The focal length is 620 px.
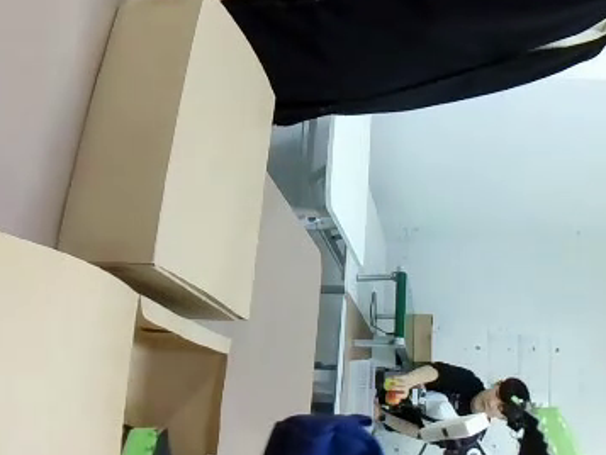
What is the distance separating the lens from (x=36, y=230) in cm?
41.2

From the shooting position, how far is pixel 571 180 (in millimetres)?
3185

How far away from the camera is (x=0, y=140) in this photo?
14.76 inches

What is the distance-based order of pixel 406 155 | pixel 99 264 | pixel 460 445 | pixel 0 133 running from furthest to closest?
pixel 406 155
pixel 460 445
pixel 99 264
pixel 0 133

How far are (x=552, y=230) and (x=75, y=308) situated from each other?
11.980 feet

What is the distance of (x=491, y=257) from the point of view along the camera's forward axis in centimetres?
368.6

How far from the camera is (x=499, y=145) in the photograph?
3090 millimetres

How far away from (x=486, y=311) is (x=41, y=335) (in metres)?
3.509

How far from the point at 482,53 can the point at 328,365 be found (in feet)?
5.134

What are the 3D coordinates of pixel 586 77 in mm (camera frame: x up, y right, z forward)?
(711, 1296, 2581)

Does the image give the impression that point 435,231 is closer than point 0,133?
No

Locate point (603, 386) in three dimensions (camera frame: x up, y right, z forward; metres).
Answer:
(-0.891, 1.730, 3.168)

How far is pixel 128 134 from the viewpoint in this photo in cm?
44.4

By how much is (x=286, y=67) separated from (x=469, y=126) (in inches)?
92.43

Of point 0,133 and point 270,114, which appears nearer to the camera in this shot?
point 0,133

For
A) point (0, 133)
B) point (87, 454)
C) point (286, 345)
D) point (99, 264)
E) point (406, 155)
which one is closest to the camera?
point (87, 454)

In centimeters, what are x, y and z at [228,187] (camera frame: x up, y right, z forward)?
(3.4, -6.4, 52.3)

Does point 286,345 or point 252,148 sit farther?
point 286,345

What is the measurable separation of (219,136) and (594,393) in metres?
3.339

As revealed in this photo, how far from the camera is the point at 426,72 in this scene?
80.3 centimetres

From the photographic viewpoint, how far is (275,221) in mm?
979

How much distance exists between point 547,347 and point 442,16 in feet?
10.074

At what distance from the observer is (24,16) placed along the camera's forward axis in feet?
1.278
